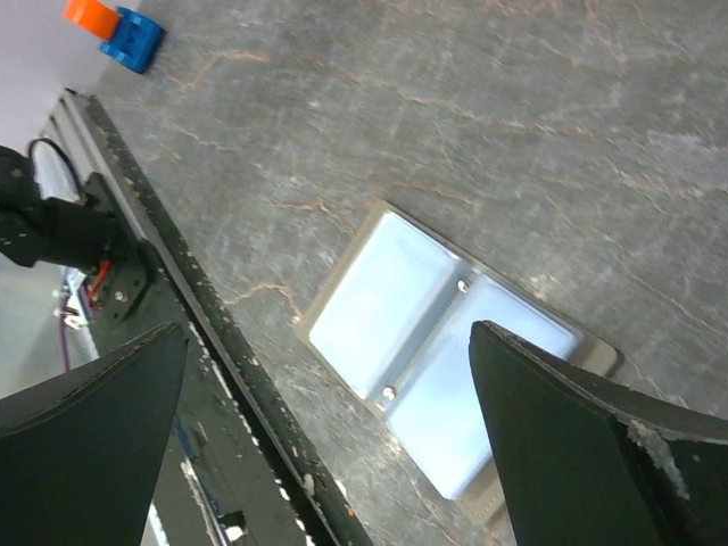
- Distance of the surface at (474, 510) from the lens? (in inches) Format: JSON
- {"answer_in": 9.4}
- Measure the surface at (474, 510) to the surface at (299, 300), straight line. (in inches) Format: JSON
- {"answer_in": 6.5}
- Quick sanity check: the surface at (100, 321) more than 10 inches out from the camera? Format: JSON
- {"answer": true}
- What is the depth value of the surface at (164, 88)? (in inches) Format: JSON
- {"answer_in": 19.6}
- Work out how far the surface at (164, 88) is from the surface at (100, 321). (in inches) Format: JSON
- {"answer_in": 9.8}
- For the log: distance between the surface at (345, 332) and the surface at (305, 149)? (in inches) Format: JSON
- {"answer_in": 5.8}
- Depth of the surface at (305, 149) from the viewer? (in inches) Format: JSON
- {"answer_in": 14.2}
